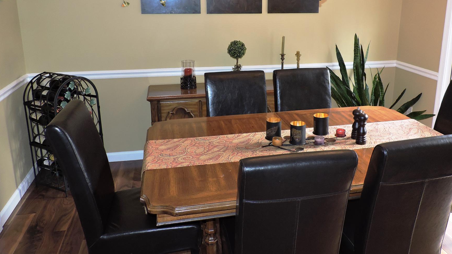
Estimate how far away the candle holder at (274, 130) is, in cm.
205.1
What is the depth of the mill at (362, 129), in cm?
199.7
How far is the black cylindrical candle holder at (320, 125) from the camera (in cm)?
213.5
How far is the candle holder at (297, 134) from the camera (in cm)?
199.6
